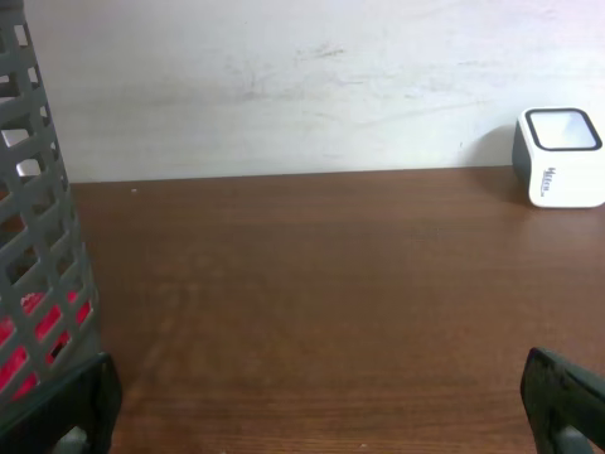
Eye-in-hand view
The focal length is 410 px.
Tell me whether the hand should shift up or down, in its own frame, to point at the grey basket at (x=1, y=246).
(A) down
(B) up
(A)

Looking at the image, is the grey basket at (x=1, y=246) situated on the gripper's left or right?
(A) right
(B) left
(B)

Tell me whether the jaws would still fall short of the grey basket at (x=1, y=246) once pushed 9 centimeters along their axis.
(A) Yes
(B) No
(A)

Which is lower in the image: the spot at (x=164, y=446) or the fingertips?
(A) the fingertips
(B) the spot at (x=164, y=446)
(B)

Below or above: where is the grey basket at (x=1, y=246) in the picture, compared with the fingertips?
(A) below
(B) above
(B)

